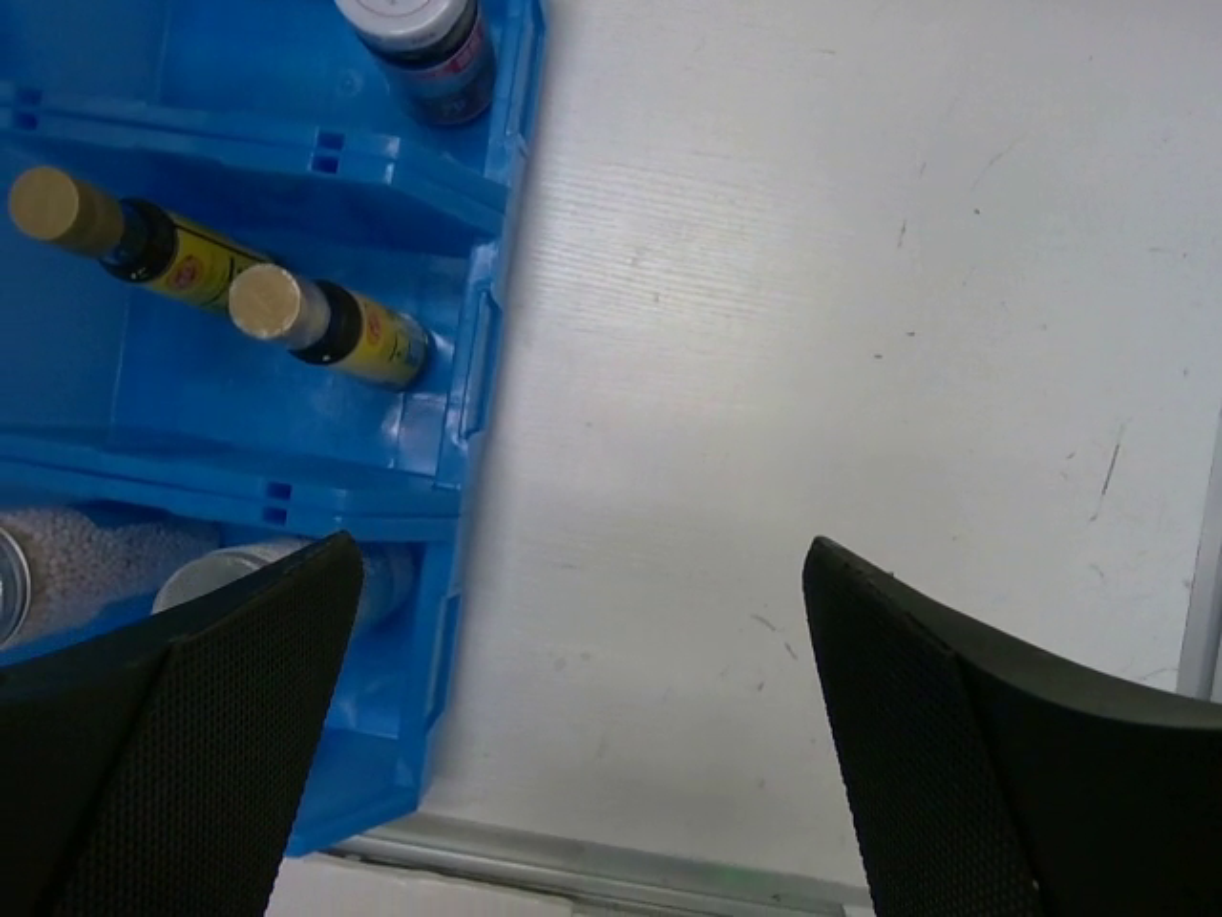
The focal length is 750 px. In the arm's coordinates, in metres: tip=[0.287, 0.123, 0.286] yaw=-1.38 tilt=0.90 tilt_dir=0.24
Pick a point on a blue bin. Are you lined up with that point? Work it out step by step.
Blue bin: at (249, 157)
Spot straight below the gripper: (628, 504)
Gap right in the image ≈ -0.159 m
Gap up in the image ≈ 0.150 m
Image right, in the arm's axes = (cos(yaw), sin(yaw)) = (cos(-1.38), sin(-1.38)) = (0.190, -0.982)
Image up, in the arm's axes = (-sin(yaw), cos(yaw)) = (0.982, 0.190)
Move = gap right * image right + gap up * image up = -0.159 * (0.190, -0.982) + 0.150 * (0.982, 0.190) = (0.117, 0.185) m
Goal = tip + move = (0.287, 0.123) + (0.117, 0.185) = (0.404, 0.308) m
Length of the move = sqrt(0.117^2 + 0.185^2) = 0.219 m
Lined up (within 0.02 m)? 0.219 >= 0.02, so no
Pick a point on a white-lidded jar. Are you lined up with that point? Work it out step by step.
White-lidded jar: at (434, 52)
Spot straight below the gripper: (628, 504)
Gap right in the image ≈ -0.090 m
Gap up in the image ≈ 0.211 m
Image right, in the arm's axes = (cos(yaw), sin(yaw)) = (cos(-1.38), sin(-1.38)) = (0.190, -0.982)
Image up, in the arm's axes = (-sin(yaw), cos(yaw)) = (0.982, 0.190)
Move = gap right * image right + gap up * image up = -0.090 * (0.190, -0.982) + 0.211 * (0.982, 0.190) = (0.190, 0.128) m
Goal = tip + move = (0.287, 0.123) + (0.190, 0.128) = (0.477, 0.251) m
Length of the move = sqrt(0.190^2 + 0.128^2) = 0.229 m
Lined up (within 0.02 m)? 0.229 >= 0.02, so no
